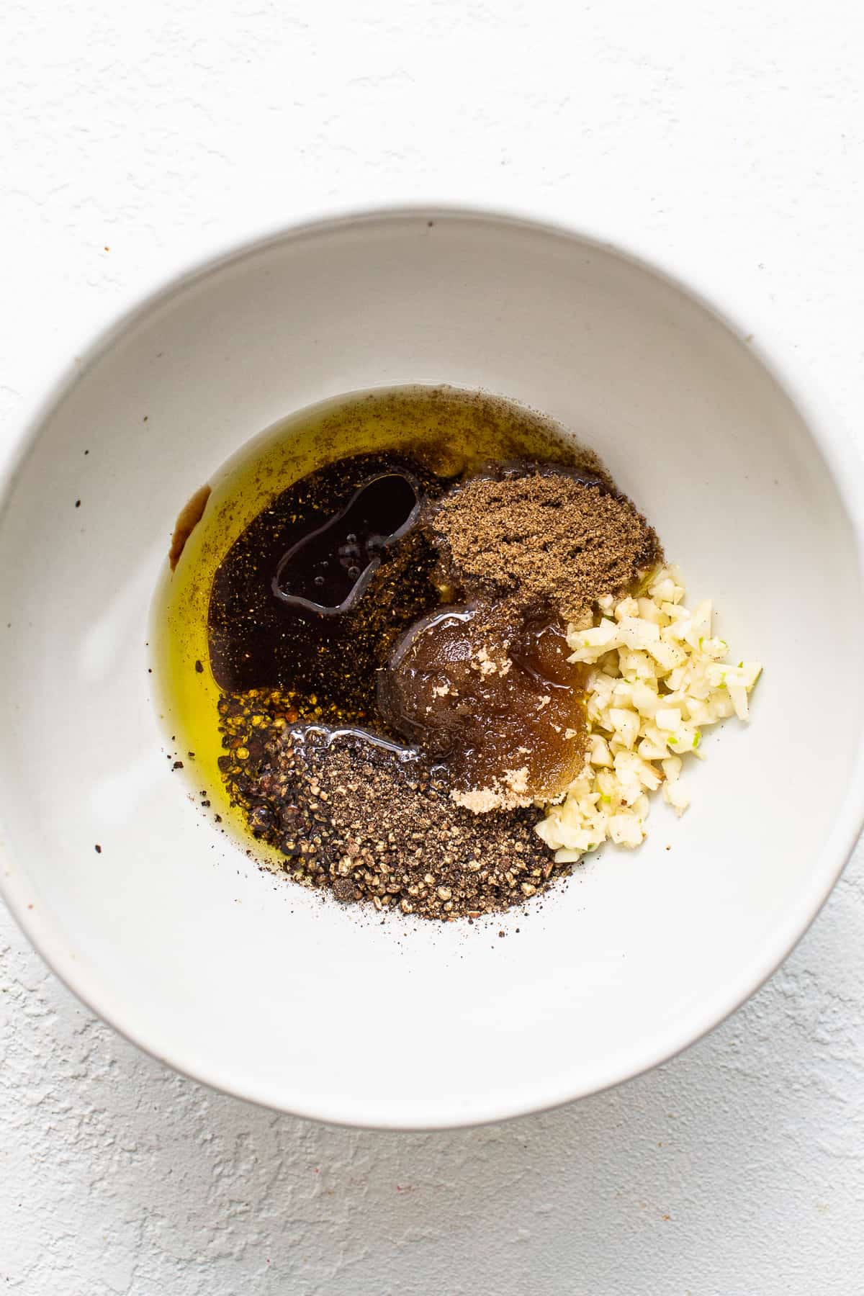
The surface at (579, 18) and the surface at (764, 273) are six centimetres apart.
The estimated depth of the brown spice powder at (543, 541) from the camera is twenty-two centimetres.
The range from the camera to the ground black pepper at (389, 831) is twenty-three centimetres.
